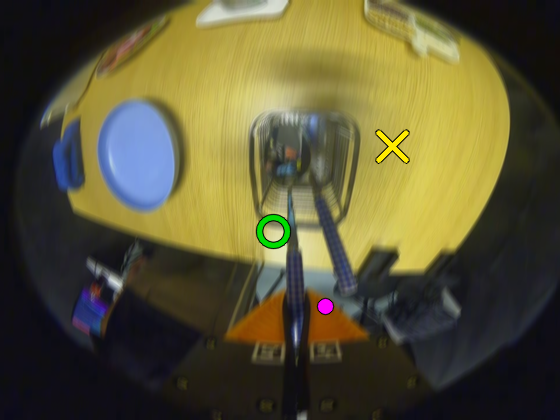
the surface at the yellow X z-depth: 205 mm.
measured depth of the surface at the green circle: 301 mm.
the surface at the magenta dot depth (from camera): 103 mm.
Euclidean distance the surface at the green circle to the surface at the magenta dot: 203 mm.
